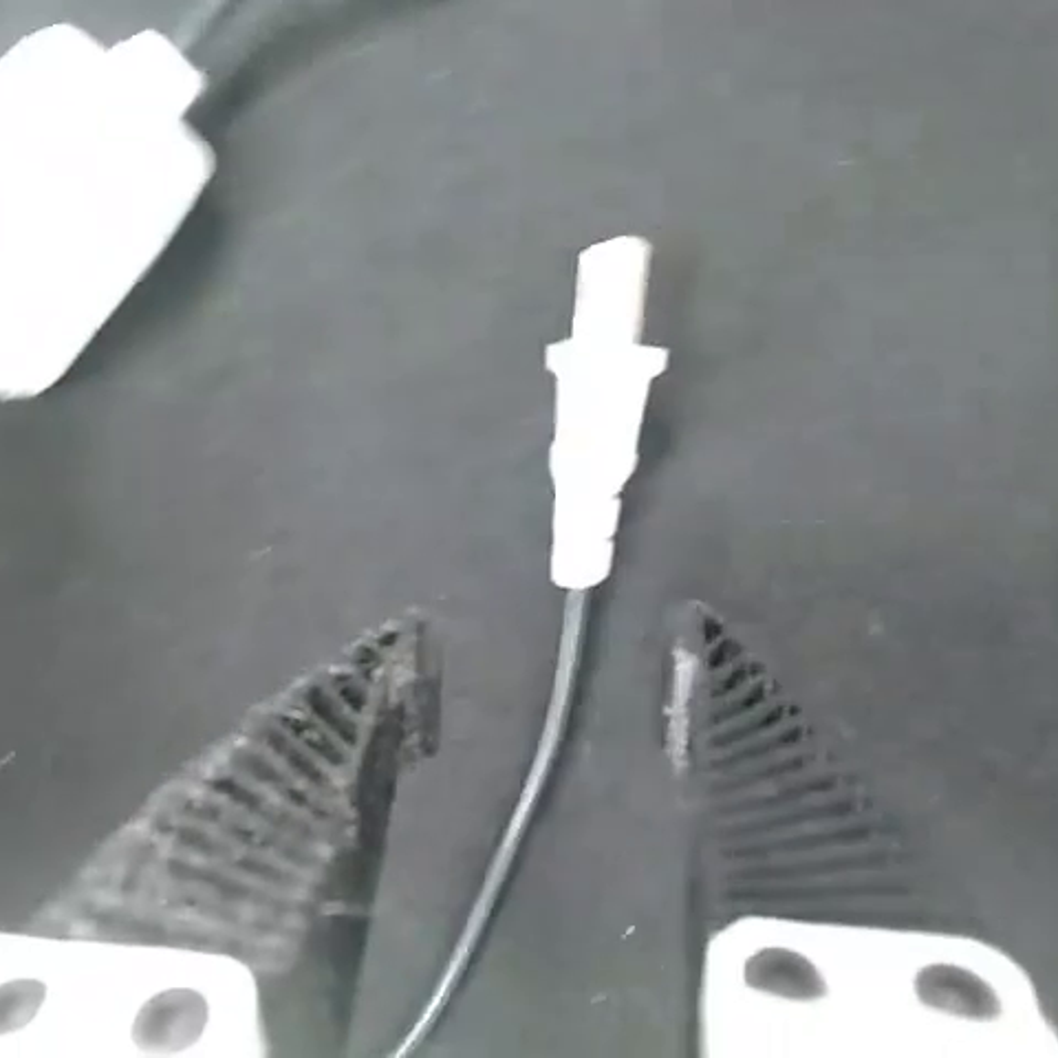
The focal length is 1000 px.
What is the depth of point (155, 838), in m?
0.091
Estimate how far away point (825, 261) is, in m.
0.164
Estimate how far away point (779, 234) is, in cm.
16.4
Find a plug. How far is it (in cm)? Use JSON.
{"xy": [600, 364], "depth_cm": 15.8}
